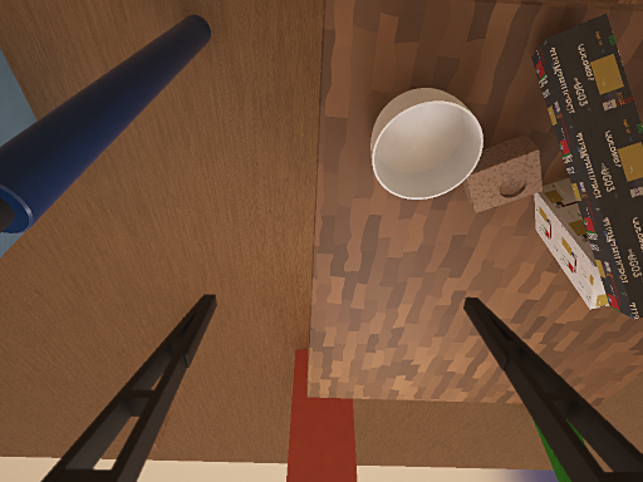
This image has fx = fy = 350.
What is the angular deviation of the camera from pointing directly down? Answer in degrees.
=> 42
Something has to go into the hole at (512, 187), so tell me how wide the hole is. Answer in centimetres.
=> 3
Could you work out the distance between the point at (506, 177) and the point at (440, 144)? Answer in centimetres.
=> 8
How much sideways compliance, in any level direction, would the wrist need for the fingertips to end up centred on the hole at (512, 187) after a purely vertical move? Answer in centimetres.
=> 23
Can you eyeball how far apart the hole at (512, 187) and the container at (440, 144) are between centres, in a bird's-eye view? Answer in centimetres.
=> 12
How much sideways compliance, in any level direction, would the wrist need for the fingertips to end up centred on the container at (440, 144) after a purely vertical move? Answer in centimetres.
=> 11
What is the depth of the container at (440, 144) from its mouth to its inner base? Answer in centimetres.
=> 4
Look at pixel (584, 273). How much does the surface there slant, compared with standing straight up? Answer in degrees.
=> 0
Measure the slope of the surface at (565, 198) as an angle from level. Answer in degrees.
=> 90
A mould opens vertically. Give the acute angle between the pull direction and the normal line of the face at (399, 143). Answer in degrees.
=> 0
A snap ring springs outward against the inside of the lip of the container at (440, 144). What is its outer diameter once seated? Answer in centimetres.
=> 10
